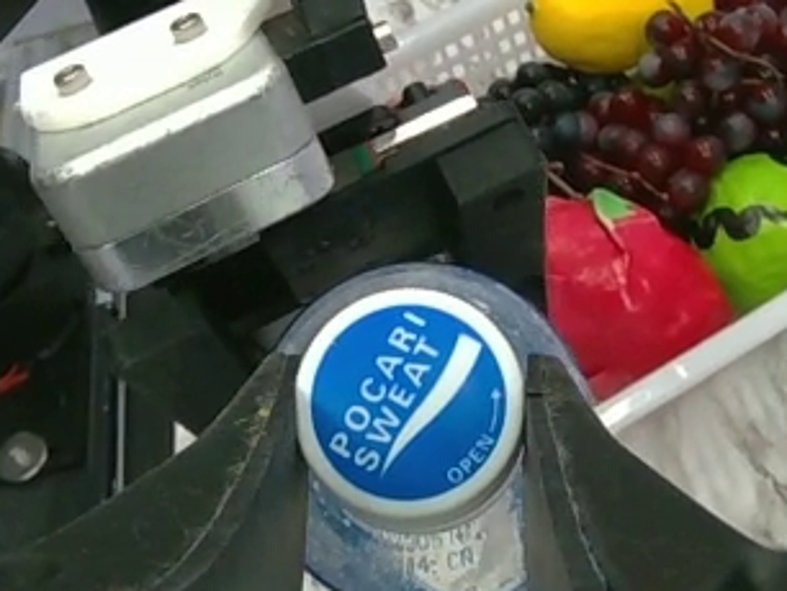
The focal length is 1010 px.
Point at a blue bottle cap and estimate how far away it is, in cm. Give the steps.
Position in the image: (407, 381)
Edge pixels: (410, 289), (410, 530)
Size in the image = 530 - 289 = 241 px
Actual size ~ 3.1 cm
Distance from the camera = focal length * actual size / size in the image = 1010 * 3.1 / 241 = 13.0 cm
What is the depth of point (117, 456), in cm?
56.2
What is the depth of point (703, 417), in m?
0.512
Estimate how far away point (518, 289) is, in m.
0.232
